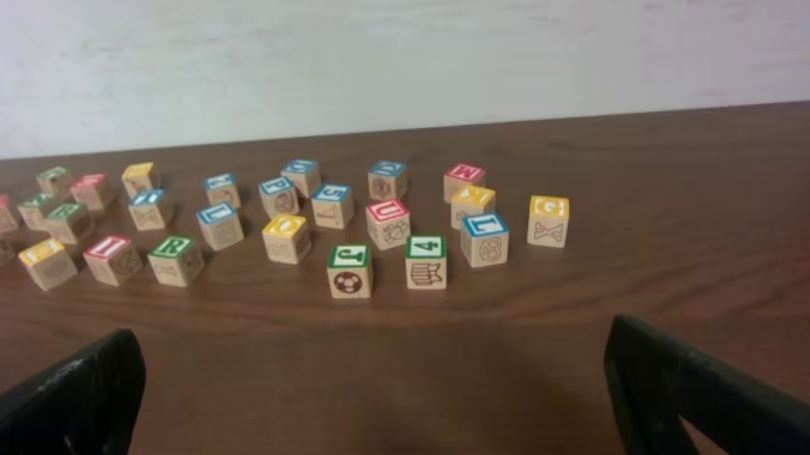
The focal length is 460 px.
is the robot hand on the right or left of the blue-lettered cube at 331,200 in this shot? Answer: Right.
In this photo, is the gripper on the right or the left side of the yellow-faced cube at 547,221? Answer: Left.
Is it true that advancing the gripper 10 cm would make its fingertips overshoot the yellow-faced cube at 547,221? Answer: No.
